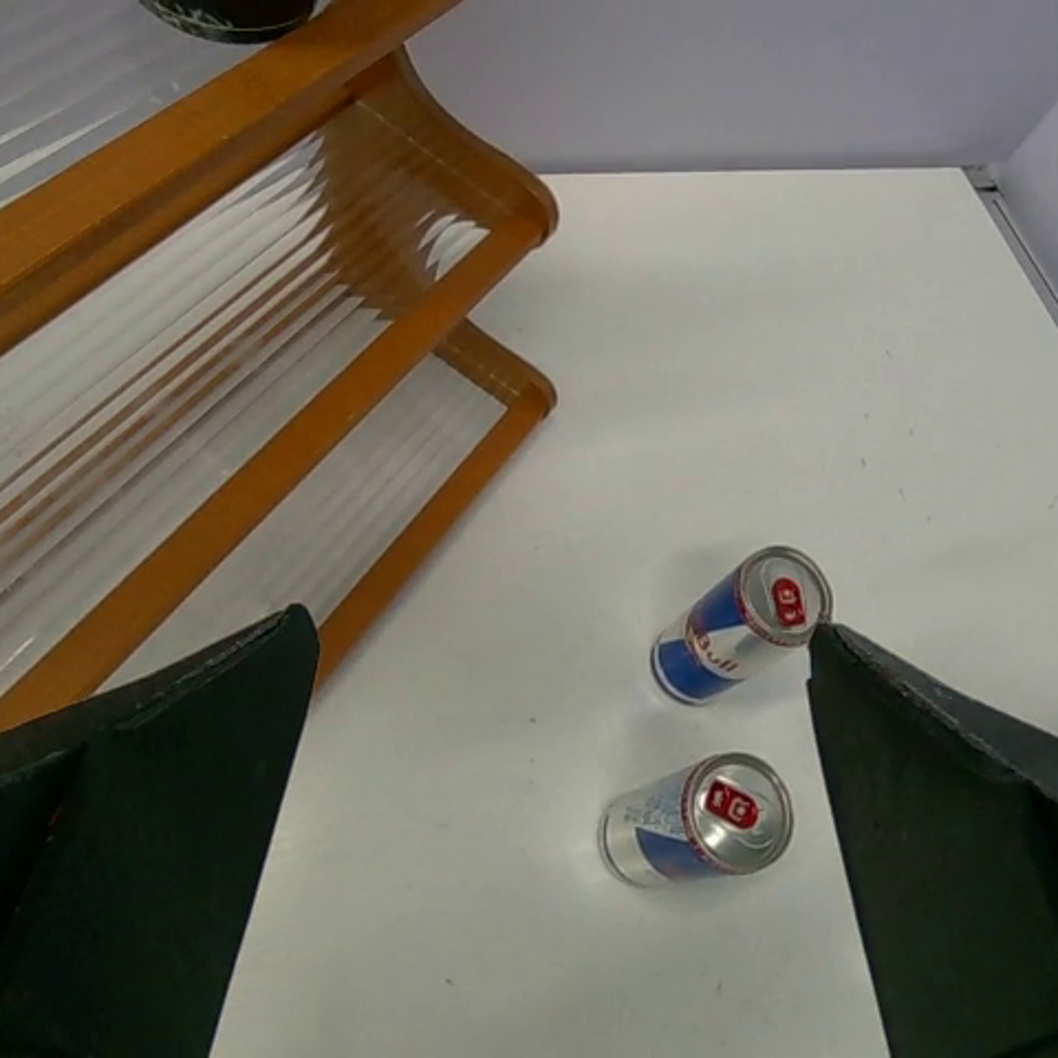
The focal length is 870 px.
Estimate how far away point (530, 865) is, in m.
0.472
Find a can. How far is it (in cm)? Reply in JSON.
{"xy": [713, 821], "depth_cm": 37.7}
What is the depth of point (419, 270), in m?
0.533
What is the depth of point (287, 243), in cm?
56.9
